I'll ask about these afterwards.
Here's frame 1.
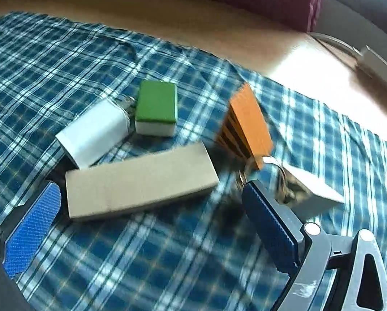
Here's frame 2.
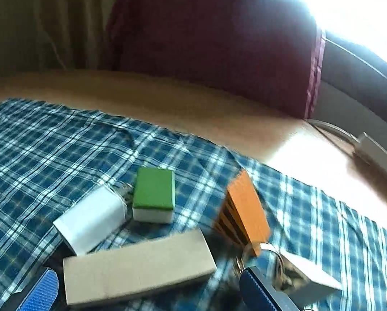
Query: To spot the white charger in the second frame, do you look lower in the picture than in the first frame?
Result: yes
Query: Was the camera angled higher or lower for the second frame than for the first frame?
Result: higher
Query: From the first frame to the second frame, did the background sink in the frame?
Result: yes
